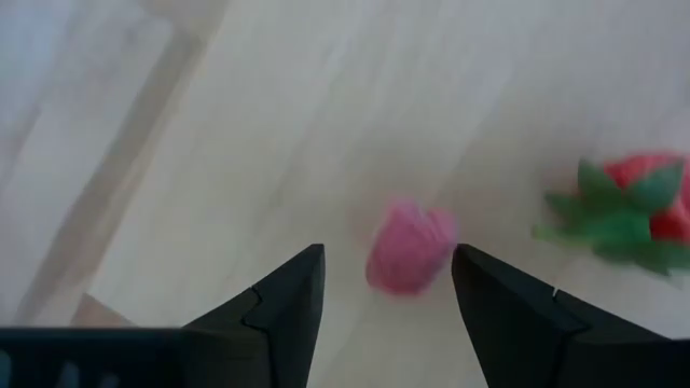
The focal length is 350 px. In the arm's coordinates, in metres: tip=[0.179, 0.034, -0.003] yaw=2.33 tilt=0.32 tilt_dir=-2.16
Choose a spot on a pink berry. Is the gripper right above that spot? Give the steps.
Pink berry: pixel (410, 247)
Where the gripper would land: (380, 258)
Error right in the picture ~ 0.008 m
Error up in the picture ~ 0.004 m
Picture right, in the arm's axes = (cos(yaw), sin(yaw)) = (cos(2.33), sin(2.33)) = (-0.688, 0.725)
Picture up, in the arm's axes = (-sin(yaw), cos(yaw)) = (-0.725, -0.688)
Move = error right * picture right + error up * picture up = 0.008 * (-0.688, 0.725) + 0.004 * (-0.725, -0.688) = (-0.008, 0.003) m
Goal = tip + move = (0.179, 0.034) + (-0.008, 0.003) = (0.171, 0.037) m
Length of the move = sqrt((-0.008)**2 + 0.003**2) = 0.009 m
Lined up (within 0.02 m)? 0.009 < 0.02, so yes
